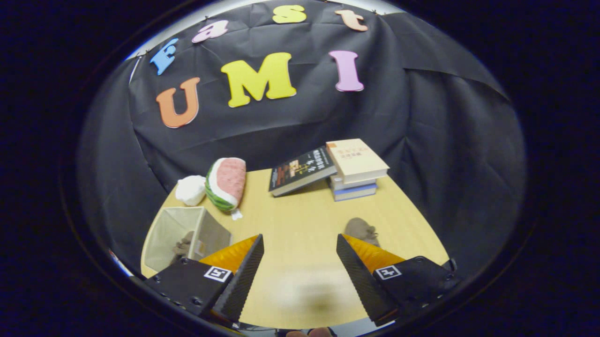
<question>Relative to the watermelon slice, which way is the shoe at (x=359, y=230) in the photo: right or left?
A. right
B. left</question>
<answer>A.</answer>
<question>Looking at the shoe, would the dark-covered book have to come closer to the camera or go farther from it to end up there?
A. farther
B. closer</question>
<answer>B.</answer>
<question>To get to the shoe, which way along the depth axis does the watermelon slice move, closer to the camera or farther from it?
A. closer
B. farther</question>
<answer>A.</answer>
